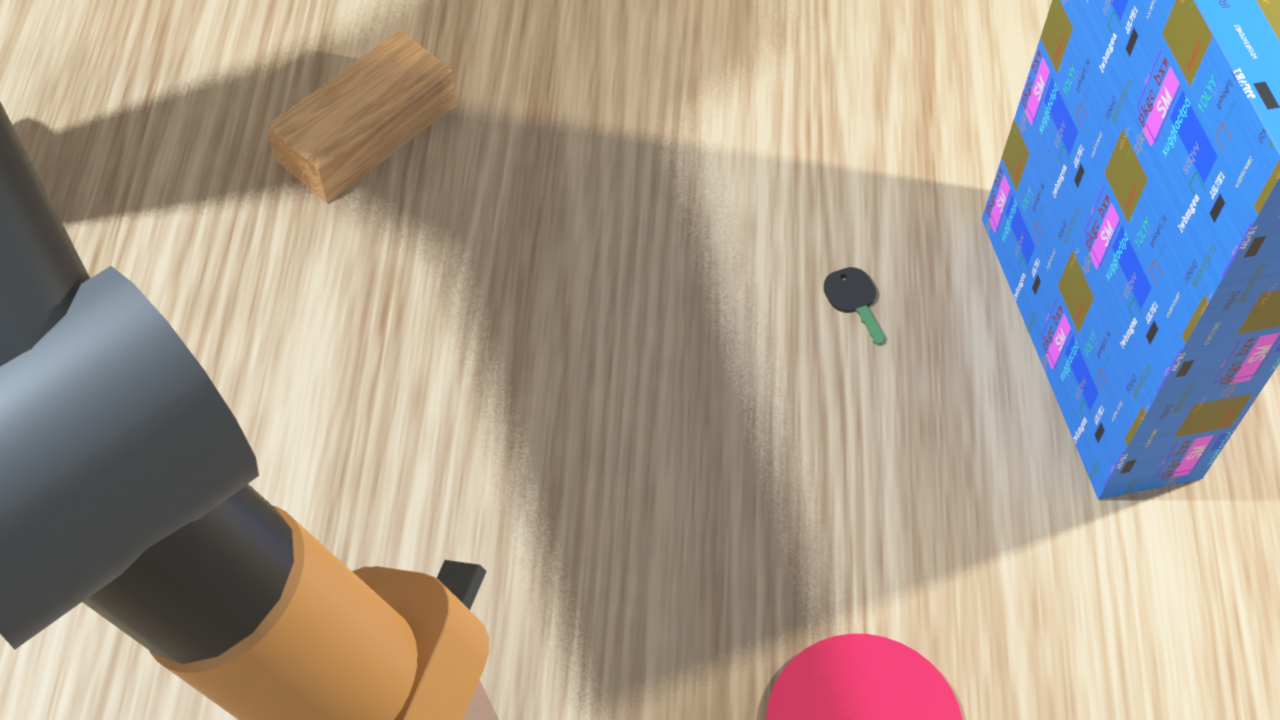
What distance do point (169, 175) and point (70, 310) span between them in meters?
0.579

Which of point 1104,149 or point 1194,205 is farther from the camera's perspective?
point 1104,149

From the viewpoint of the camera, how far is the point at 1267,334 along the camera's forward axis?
73.6 centimetres

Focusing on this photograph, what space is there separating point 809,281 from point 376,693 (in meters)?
0.493

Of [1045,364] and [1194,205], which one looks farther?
[1045,364]

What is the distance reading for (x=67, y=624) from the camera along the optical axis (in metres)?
0.812

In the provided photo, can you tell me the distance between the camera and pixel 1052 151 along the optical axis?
0.835m

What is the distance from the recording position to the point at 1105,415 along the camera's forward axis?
2.716ft

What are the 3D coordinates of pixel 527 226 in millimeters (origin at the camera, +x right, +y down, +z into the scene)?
(-67, -79, 949)

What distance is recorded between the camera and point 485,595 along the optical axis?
2.702 ft

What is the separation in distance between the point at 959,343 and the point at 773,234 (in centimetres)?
12.7

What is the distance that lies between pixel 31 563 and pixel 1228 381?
57.4 centimetres

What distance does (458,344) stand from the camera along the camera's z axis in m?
0.904

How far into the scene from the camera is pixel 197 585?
437mm

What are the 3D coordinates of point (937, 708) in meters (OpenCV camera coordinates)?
(0.147, 0.172, 0.791)

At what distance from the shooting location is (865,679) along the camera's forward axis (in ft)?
2.619

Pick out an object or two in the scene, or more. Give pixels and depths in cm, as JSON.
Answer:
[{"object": "key", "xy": [853, 297], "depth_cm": 92.1}]

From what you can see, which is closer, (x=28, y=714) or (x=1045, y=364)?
(x=28, y=714)
